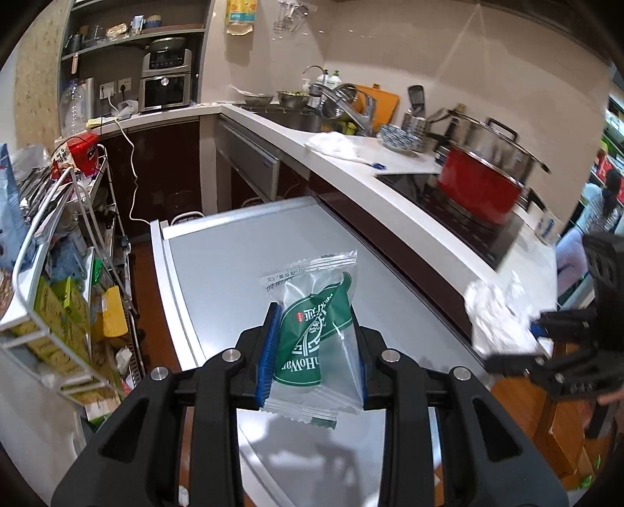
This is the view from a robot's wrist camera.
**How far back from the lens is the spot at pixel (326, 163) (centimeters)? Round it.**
Around 47 cm

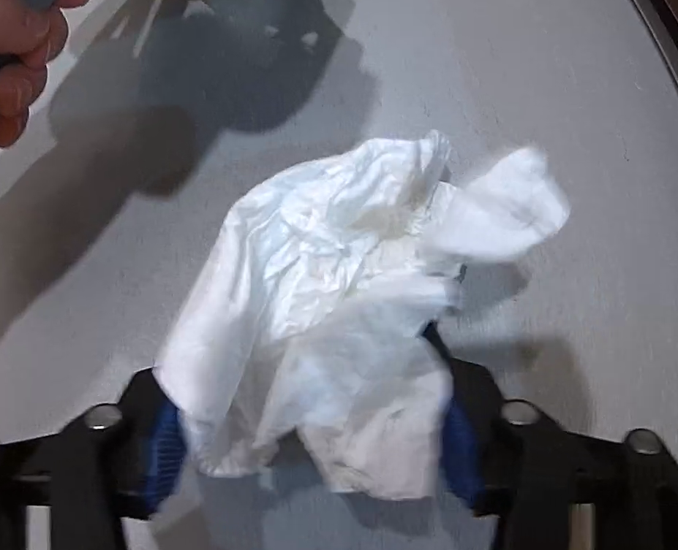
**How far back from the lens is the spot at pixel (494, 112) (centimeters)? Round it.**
Around 14 cm

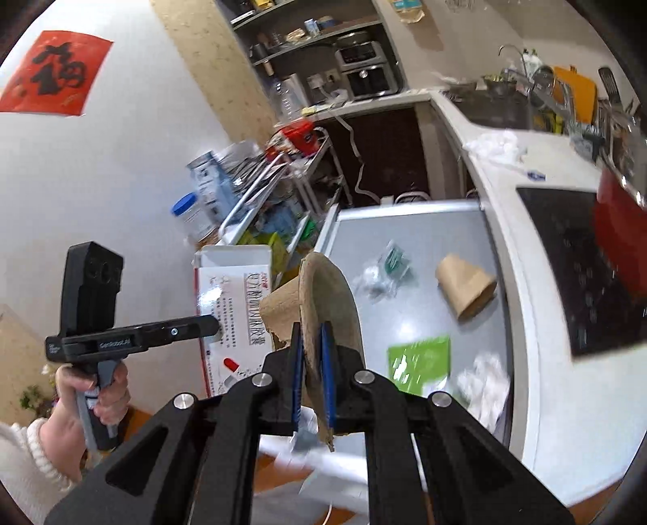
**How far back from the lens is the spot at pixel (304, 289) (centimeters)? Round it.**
Around 12 cm

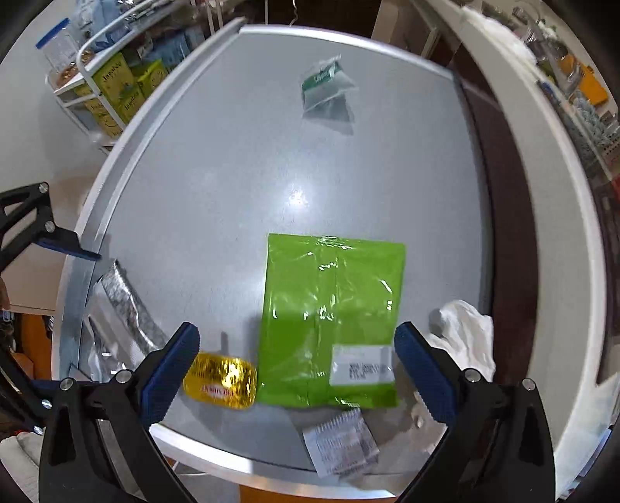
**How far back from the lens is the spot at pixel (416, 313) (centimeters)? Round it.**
Around 16 cm

